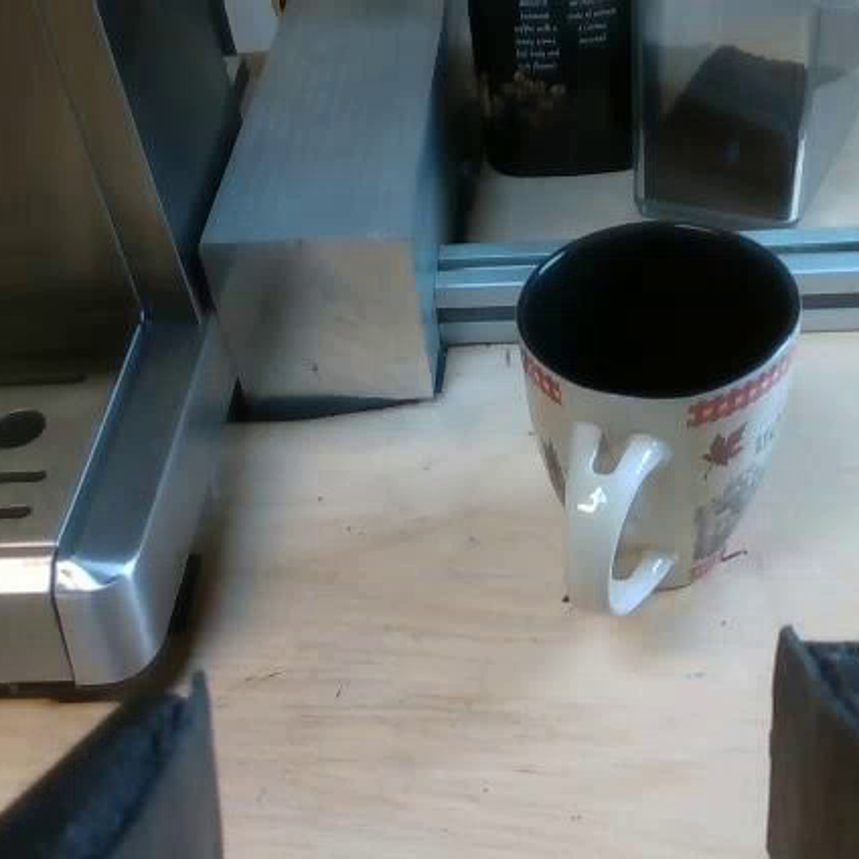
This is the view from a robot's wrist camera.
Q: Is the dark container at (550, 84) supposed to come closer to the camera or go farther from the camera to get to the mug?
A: closer
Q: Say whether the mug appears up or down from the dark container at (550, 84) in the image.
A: down
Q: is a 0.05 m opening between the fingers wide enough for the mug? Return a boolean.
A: false
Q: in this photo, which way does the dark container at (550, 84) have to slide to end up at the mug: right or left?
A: right
